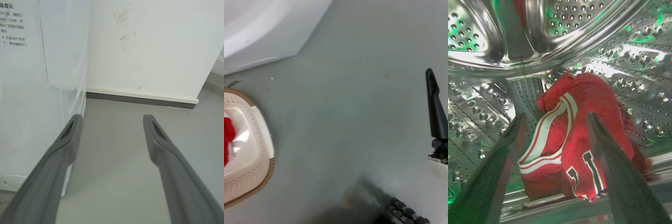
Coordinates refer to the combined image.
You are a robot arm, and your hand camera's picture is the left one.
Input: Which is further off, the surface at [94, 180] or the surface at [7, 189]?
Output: surface at [94, 180]
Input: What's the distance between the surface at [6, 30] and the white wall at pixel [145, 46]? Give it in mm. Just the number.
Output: 713
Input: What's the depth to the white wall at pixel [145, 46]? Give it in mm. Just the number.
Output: 782
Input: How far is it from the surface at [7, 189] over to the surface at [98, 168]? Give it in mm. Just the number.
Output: 300
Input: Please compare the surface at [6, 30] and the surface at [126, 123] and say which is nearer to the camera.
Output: surface at [6, 30]
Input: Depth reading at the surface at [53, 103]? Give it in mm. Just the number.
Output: 264
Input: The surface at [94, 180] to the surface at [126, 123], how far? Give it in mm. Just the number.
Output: 348
